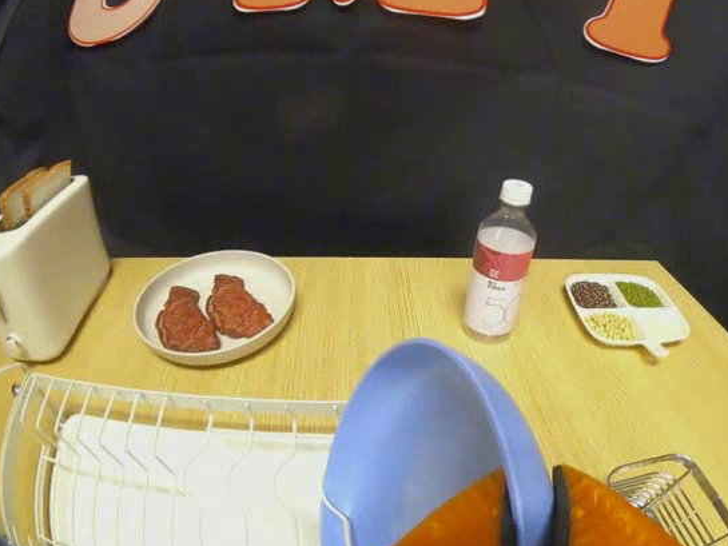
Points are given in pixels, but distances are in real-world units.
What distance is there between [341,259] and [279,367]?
20.3 cm

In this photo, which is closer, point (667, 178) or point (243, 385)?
point (243, 385)

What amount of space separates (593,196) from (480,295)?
0.343 metres

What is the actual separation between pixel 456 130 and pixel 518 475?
1.744 feet

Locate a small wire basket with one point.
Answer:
(677, 499)

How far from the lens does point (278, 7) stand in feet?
1.511

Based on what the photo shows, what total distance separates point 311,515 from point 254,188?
0.482 metres

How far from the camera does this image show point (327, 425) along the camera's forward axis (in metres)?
0.331

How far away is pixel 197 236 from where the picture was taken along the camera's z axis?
64.5cm

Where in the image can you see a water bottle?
(501, 262)

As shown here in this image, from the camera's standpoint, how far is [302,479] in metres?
0.283

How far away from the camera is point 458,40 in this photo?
479mm

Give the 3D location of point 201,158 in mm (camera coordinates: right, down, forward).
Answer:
(-246, -180, 578)

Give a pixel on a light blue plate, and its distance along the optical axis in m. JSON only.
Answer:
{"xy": [420, 439], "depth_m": 0.202}

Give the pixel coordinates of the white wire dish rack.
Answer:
(119, 459)

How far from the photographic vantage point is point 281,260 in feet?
1.817

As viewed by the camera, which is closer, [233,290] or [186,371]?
[186,371]

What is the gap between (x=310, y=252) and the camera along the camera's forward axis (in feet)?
2.148

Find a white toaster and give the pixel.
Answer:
(39, 266)

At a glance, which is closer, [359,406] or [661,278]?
[359,406]

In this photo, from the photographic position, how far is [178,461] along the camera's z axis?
0.943ft

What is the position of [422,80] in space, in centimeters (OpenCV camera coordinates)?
(5.5, -28.2, 51.3)
